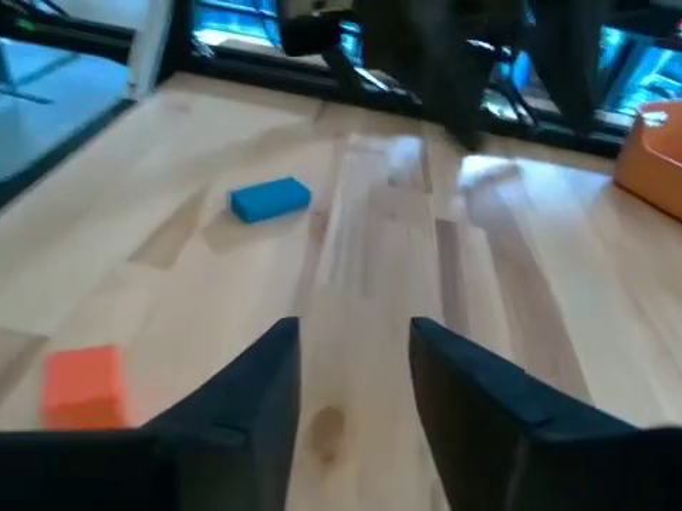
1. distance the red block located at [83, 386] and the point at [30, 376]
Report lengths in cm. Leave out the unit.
4.9
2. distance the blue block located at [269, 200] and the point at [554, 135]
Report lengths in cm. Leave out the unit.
39.6
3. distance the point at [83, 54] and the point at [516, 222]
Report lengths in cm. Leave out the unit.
55.8
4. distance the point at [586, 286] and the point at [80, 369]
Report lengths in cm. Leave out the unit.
34.8
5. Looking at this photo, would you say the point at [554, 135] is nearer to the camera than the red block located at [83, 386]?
No
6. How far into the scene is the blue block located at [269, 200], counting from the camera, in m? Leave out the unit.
0.358
